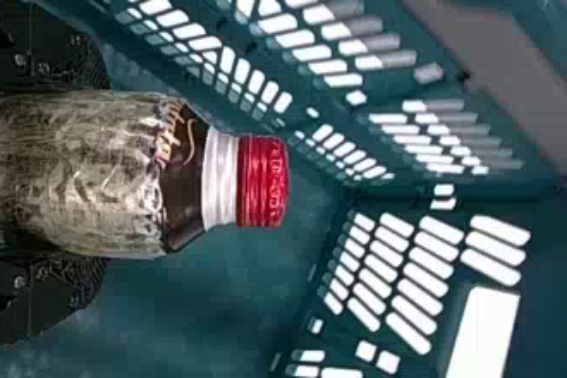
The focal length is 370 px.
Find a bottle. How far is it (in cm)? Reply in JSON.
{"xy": [78, 172], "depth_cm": 13.0}
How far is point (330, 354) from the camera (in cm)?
31.6
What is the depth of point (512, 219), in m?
0.244
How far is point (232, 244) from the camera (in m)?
0.349
